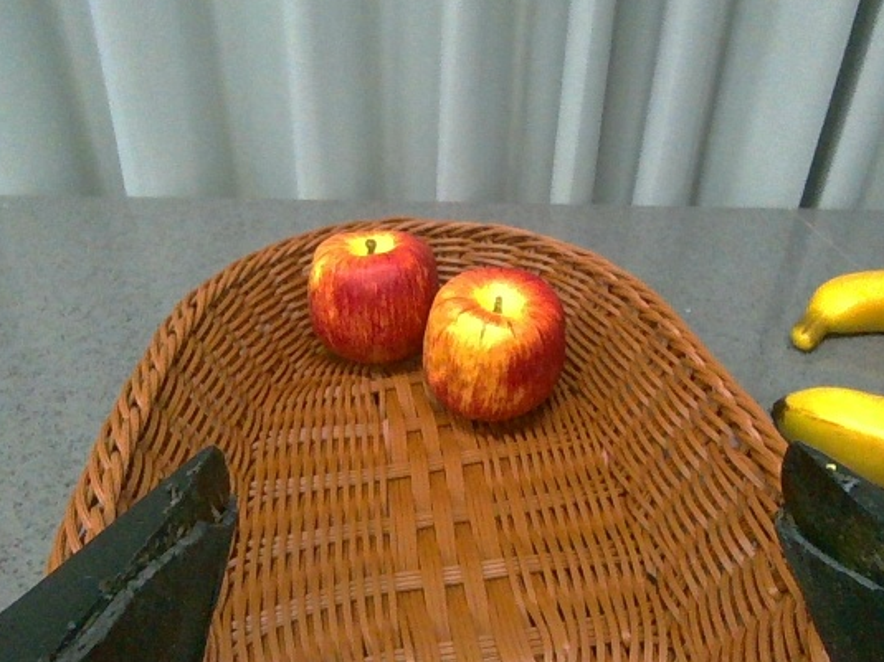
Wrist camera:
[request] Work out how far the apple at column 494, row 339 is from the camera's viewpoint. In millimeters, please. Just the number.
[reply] 287
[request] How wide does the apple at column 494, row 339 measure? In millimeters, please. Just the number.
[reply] 64
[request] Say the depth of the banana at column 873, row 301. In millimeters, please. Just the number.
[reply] 412
